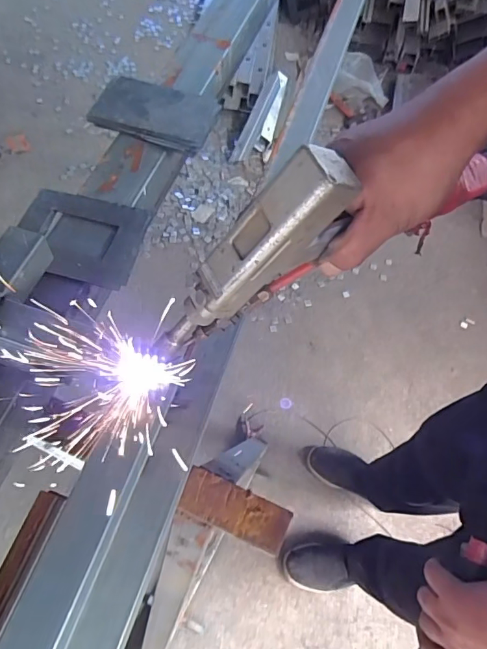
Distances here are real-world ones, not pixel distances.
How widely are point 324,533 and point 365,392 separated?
42.1 centimetres

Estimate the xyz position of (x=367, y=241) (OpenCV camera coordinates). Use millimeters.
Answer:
(80, -53, 289)

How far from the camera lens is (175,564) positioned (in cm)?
61.5

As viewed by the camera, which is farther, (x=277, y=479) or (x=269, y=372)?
(x=269, y=372)

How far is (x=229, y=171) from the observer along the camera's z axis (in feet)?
5.611

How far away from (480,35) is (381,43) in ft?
1.355

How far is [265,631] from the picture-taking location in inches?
41.84

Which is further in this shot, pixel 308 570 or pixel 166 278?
pixel 166 278

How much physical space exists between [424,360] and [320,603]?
0.765 metres

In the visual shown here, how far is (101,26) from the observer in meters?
2.003

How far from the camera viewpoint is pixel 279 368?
4.372 feet

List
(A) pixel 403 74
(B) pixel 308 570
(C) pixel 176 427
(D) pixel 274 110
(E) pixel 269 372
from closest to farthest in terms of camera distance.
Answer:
(C) pixel 176 427 → (B) pixel 308 570 → (E) pixel 269 372 → (D) pixel 274 110 → (A) pixel 403 74

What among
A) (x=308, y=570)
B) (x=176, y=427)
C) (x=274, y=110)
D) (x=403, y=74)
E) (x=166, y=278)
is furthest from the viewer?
(x=403, y=74)

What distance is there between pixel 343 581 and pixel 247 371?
1.920 feet

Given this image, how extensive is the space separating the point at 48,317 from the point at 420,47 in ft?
7.096

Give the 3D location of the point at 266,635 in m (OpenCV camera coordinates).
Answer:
(0.054, 0.732, 1.061)

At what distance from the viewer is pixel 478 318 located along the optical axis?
1503mm

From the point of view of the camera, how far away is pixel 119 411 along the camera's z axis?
38.8cm

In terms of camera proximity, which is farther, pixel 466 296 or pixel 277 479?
pixel 466 296

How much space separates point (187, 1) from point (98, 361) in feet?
7.782

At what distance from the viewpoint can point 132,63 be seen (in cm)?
194.7

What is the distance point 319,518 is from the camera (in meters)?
1.184

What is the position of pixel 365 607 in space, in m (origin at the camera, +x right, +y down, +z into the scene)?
(0.294, 0.685, 1.089)
